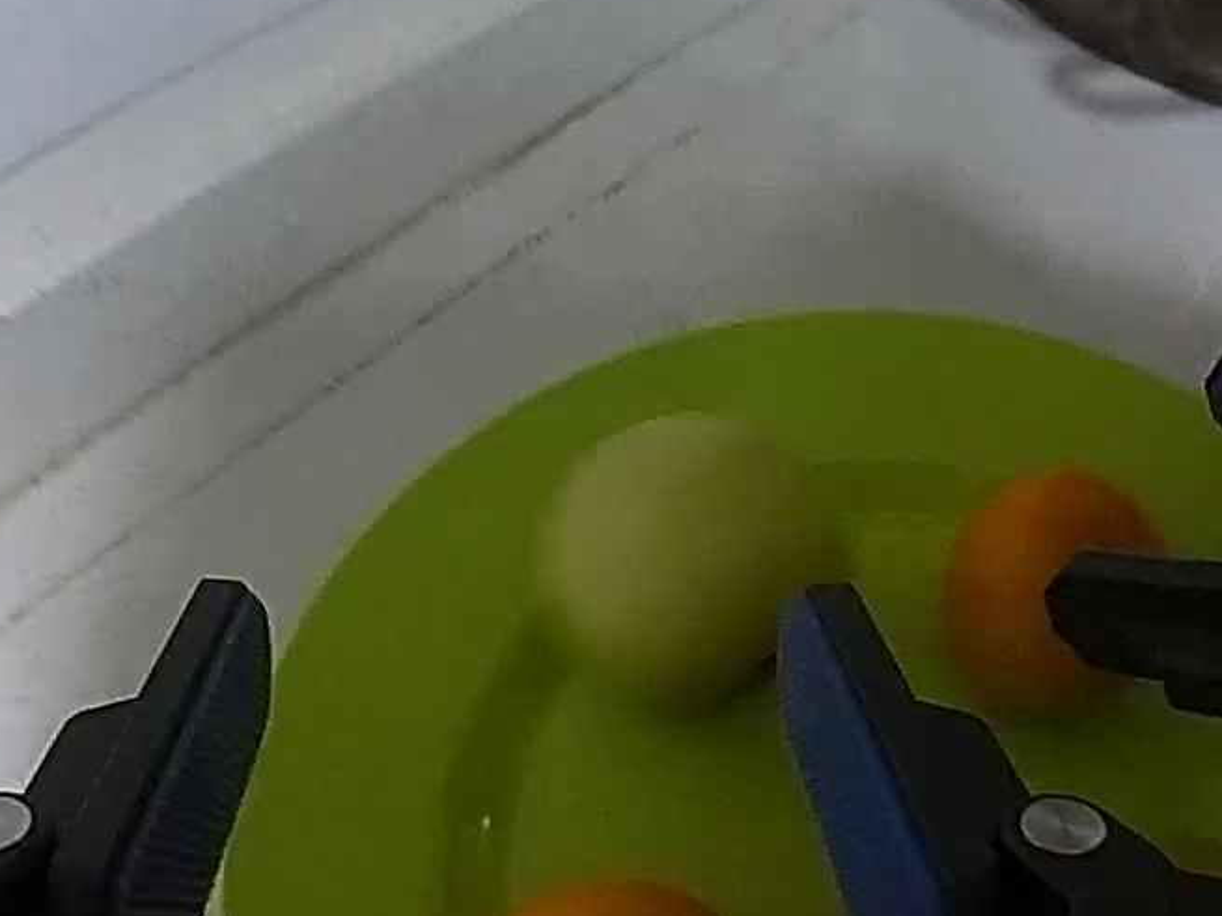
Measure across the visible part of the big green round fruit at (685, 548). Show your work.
Real span ≈ 4.8 cm
Edge pixels: (584, 665), (775, 445)
Span in pixels = √((775 - 584)² + (665 - 445)²) = 291 px
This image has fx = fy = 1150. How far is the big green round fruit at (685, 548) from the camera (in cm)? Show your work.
Distance = focal length × real span / span in pixels = 1150 × 4.8 / 291 = 19.0 cm
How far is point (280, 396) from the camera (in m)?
0.261
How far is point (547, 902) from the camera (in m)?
0.145
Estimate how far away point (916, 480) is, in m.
0.218
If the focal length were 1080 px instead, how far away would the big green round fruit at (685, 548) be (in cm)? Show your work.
Distance = focal length × real span / span in pixels = 1080 × 4.8 / 291 = 17.8 cm
